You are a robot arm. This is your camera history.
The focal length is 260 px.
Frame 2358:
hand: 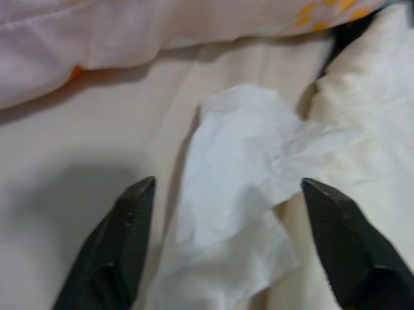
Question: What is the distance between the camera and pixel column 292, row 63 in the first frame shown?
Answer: Approximately 0.243 metres.

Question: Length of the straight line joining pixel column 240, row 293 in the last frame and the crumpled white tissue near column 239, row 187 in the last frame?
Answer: Estimated: 0.059 metres.

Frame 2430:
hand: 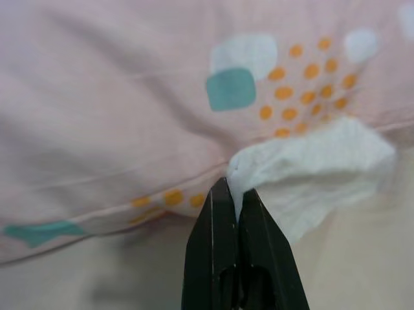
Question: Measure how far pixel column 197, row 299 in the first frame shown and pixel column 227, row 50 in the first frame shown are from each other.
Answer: Best guess: 0.182 metres.

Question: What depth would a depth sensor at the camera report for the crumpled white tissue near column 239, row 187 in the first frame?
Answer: Depth: 0.156 metres.

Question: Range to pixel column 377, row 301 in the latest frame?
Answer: Depth: 0.161 metres.

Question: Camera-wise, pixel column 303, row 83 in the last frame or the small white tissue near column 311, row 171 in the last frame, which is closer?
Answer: It looks like the small white tissue near column 311, row 171 in the last frame is nearer.

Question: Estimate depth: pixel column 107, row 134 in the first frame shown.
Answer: About 0.163 metres from the camera.

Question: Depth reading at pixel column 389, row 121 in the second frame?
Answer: Roughly 0.132 metres from the viewpoint.

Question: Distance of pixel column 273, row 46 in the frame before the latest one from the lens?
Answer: That's 0.241 metres.

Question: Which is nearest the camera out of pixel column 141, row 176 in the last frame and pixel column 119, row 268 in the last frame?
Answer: Pretty sure it's pixel column 141, row 176 in the last frame.

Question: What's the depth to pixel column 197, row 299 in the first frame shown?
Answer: Estimated at 0.139 metres.

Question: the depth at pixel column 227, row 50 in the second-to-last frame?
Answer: Maybe 0.216 metres.

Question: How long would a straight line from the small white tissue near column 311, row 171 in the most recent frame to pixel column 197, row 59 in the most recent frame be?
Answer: Estimated: 0.072 metres.

